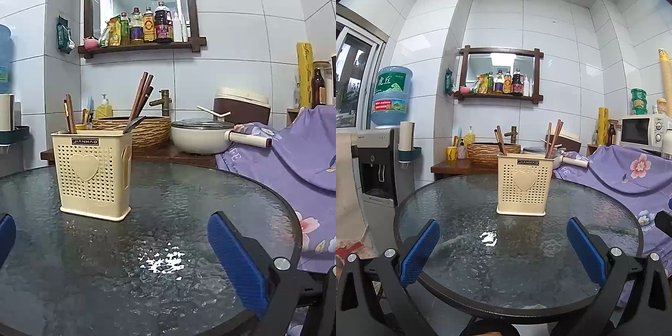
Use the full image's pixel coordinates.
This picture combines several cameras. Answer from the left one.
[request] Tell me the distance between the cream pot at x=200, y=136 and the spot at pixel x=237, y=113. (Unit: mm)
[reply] About 289 millimeters apart.
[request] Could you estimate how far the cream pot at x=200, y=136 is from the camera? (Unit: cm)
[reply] Around 94.0 centimeters.
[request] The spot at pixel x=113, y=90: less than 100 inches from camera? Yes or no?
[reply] Yes.
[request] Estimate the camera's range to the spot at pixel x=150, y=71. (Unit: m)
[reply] 1.327 meters or so.
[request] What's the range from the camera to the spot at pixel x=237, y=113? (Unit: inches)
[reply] Its depth is about 43.1 inches.
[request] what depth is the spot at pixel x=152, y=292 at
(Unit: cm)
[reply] Looks like 25.1 centimeters.
